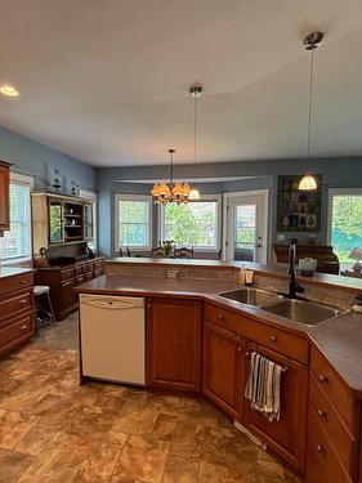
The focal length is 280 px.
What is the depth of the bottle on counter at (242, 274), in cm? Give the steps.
Edges: (242, 266), (241, 284)
True span: about 16.9 cm
Apparent span = sqrt((242 - 241)^2 + (284 - 266)^2) = 18 px
Distance from the camera = focal length * true span / apparent span = 280 * 16.9 / 18 = 262.9 cm
